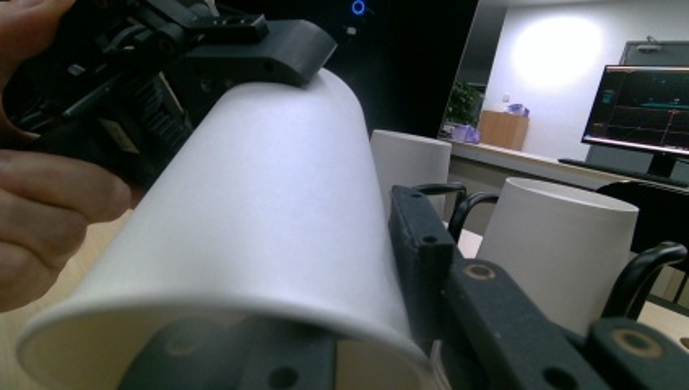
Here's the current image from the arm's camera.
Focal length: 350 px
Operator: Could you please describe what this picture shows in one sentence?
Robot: A close-up view shows an upside-down white cup by black gripper parts, with a person's hand at the left, more white cups behind, and a room with a lit monitor and a plant in the background.
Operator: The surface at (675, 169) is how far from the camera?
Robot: 151 cm.
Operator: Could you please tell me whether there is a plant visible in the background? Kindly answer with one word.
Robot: Yes
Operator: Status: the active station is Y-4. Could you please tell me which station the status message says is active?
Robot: The active station is Y-4.
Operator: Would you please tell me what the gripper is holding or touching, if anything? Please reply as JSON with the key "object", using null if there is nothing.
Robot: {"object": "white cup"}
